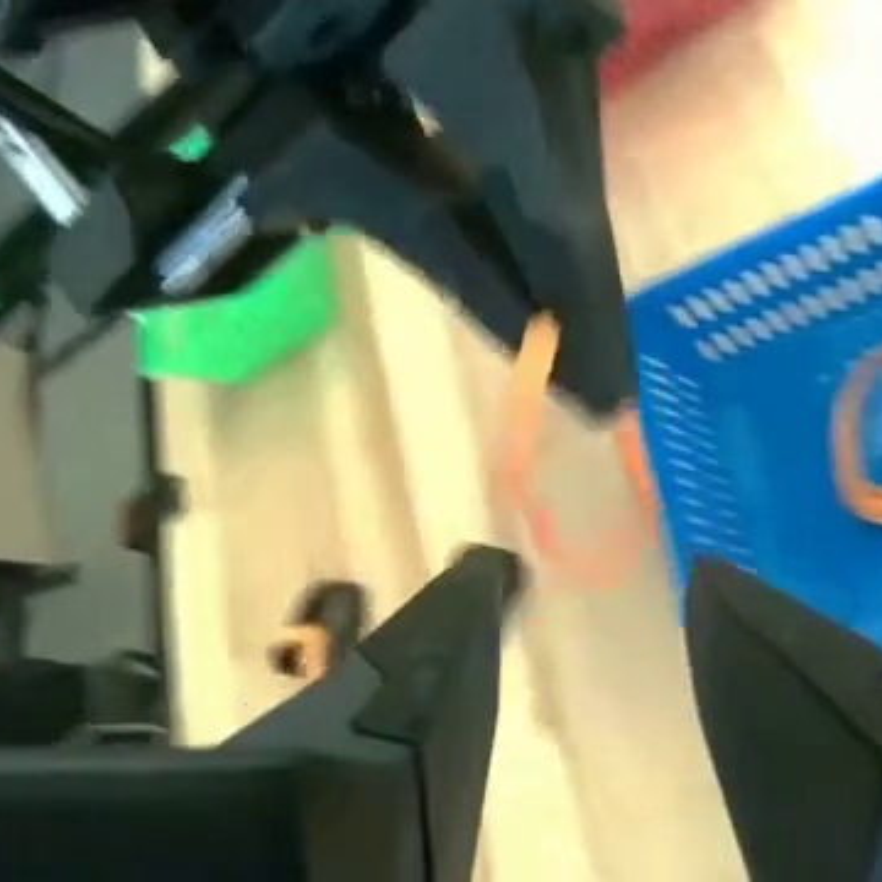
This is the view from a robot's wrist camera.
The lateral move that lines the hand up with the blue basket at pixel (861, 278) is 4.3 inches right.
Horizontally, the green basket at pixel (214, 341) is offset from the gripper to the left.
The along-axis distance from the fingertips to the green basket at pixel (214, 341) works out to 13.1 inches.
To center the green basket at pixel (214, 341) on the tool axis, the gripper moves 7.2 inches left and 1.7 inches down.
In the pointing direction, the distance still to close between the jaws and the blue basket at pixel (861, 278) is 7.4 inches.
